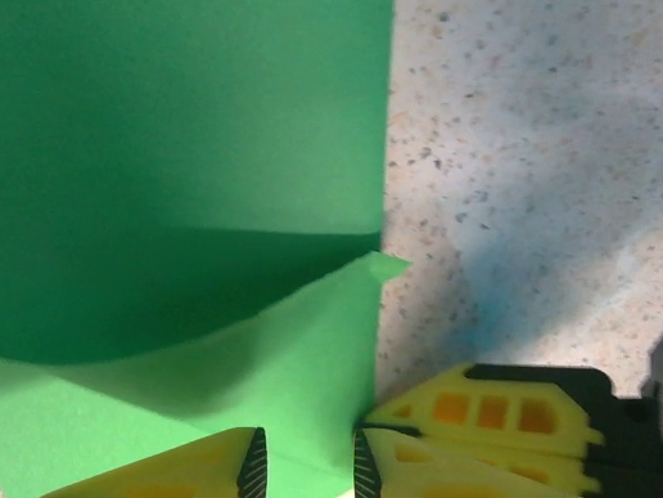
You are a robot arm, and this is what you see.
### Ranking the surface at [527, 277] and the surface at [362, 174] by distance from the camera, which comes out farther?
My answer is the surface at [527, 277].

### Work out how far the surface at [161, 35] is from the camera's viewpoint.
Approximately 8.8 centimeters.

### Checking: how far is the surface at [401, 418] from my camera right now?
Roughly 14.7 centimeters from the viewpoint.

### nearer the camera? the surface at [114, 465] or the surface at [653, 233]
It's the surface at [114, 465].

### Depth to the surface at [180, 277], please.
10.6 centimeters from the camera.

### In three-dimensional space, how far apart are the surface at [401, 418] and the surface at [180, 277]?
Around 8.1 centimeters.

